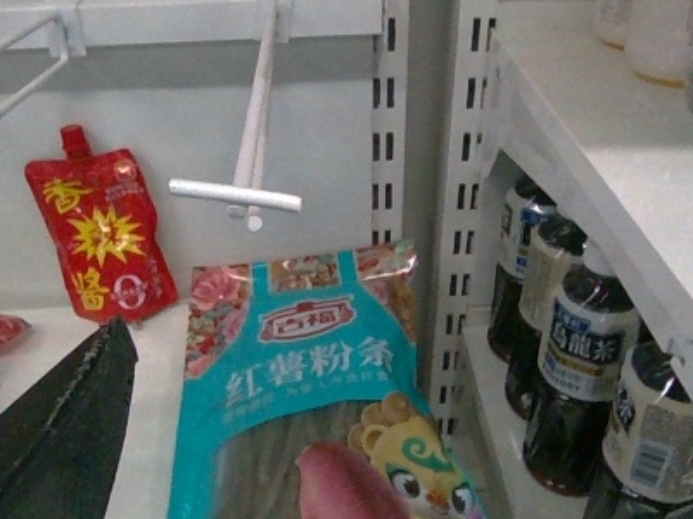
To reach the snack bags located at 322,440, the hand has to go left.
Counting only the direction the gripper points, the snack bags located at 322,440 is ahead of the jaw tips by 22.2 cm.
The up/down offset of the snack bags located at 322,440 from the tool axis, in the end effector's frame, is 28.6 cm down.
